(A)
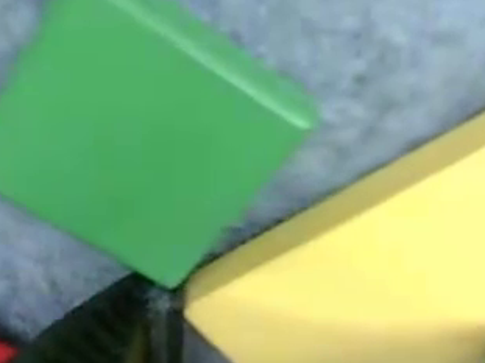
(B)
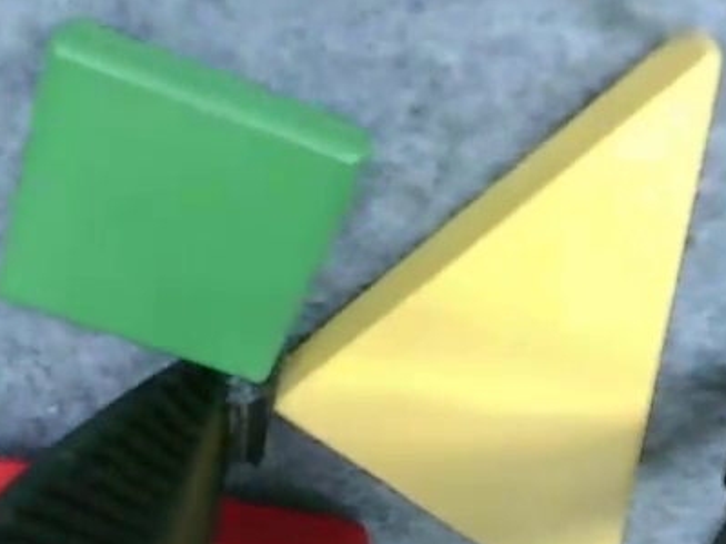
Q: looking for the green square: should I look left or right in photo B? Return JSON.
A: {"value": "left"}
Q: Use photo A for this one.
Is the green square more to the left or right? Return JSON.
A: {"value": "left"}
